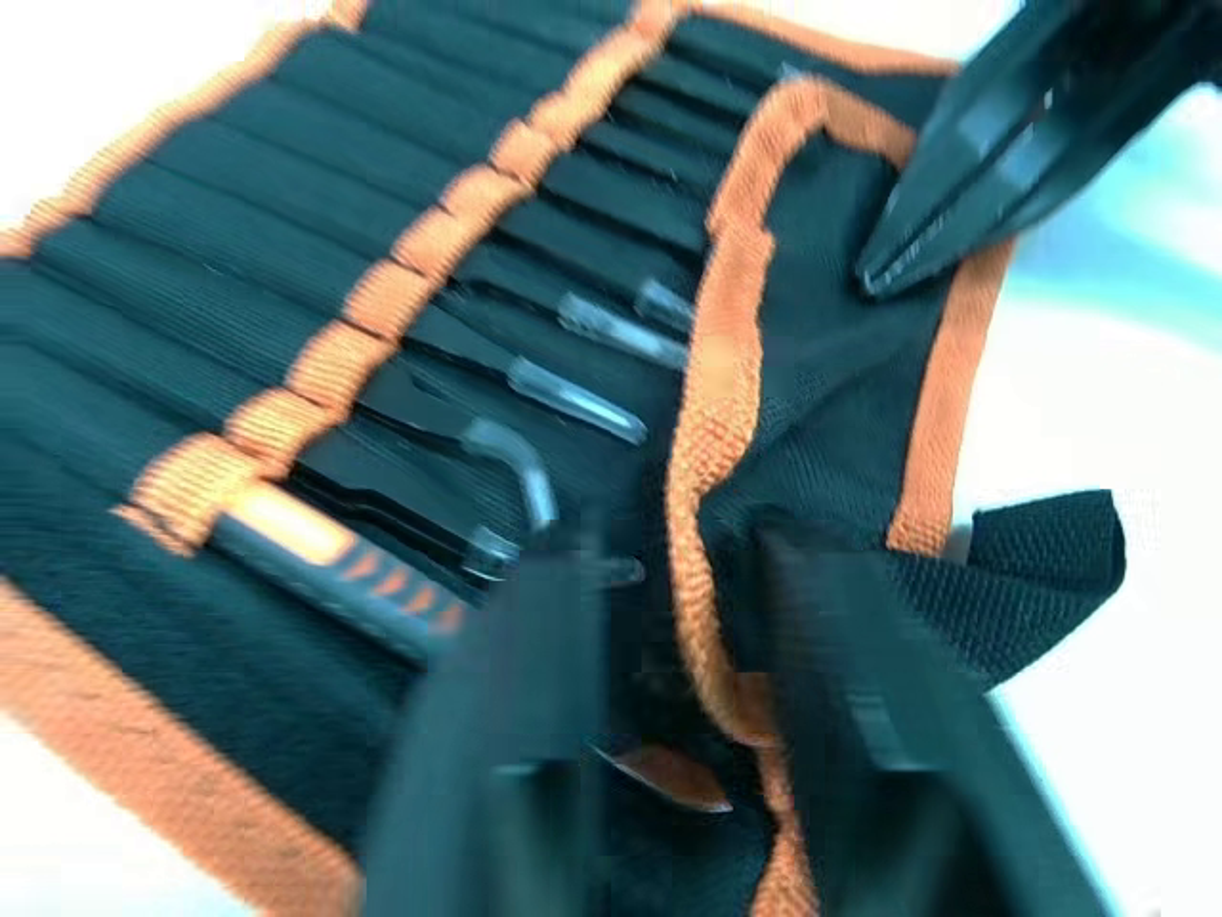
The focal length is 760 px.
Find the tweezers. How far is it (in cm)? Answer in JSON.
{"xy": [545, 400], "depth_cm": 12.2}
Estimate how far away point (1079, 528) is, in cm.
9.4
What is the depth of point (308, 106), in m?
0.153
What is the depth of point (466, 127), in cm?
15.3
